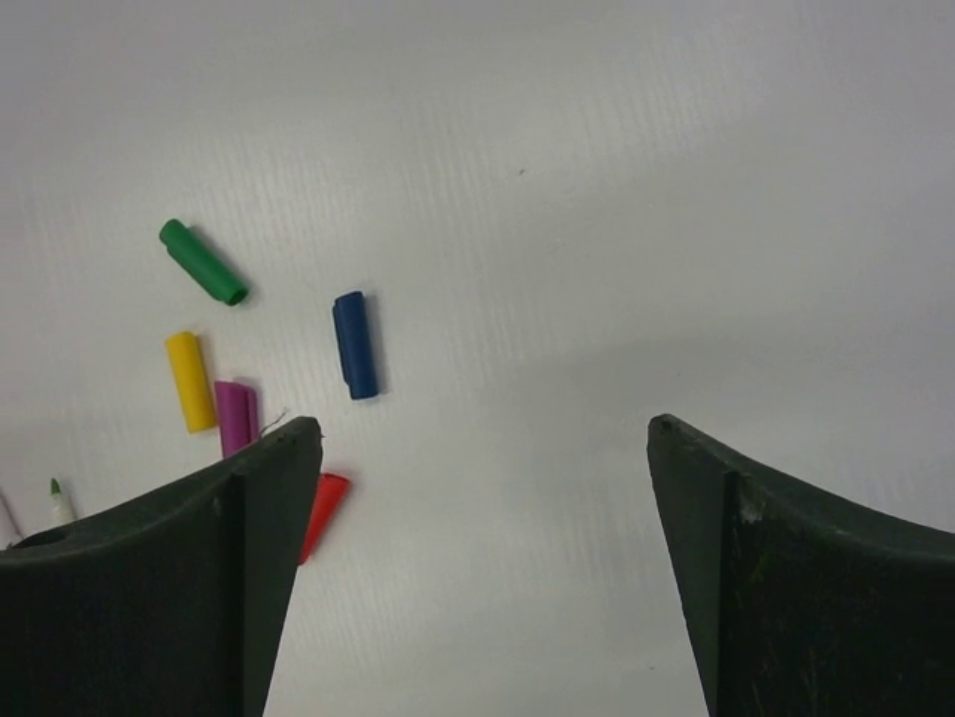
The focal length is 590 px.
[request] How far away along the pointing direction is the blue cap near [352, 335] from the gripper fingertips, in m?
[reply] 0.07
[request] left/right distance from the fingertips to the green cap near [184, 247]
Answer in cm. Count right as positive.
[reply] -12
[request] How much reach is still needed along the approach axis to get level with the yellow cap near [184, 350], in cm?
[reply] 8
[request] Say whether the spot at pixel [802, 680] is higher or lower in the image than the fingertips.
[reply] Lower.
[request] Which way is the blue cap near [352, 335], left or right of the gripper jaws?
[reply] left
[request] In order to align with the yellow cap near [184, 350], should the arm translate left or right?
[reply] left
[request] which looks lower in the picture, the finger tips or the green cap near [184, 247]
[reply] The finger tips.
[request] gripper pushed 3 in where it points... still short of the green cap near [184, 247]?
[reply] Yes.
